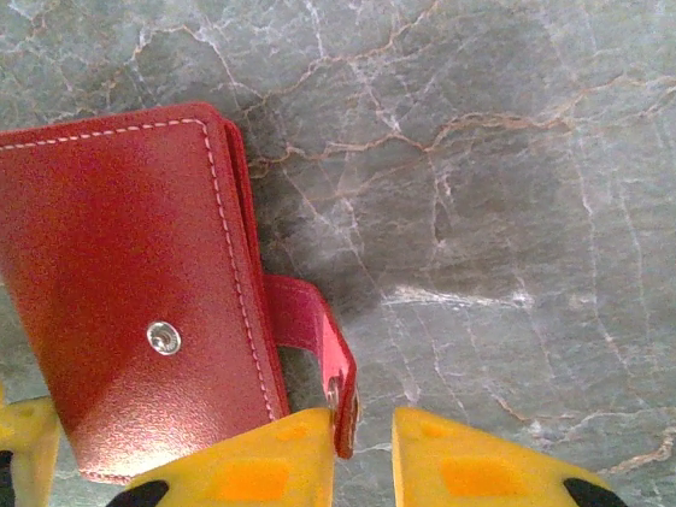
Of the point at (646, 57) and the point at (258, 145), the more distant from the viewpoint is the point at (258, 145).
